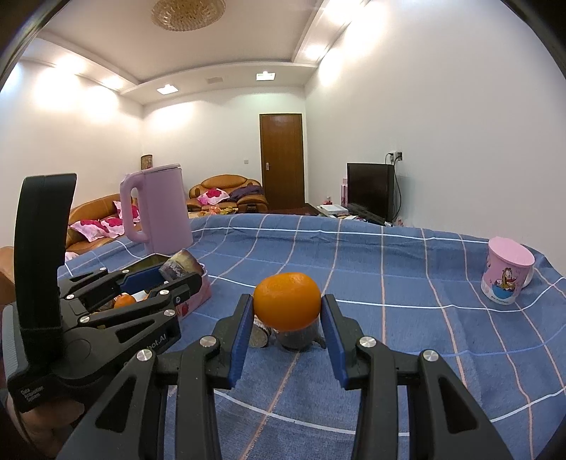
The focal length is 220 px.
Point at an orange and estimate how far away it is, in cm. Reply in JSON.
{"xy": [286, 299], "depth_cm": 11.0}
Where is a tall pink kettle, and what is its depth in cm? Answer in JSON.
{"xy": [166, 232], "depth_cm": 46.9}
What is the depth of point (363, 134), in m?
1.950
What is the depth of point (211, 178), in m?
3.819
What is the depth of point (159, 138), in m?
3.644
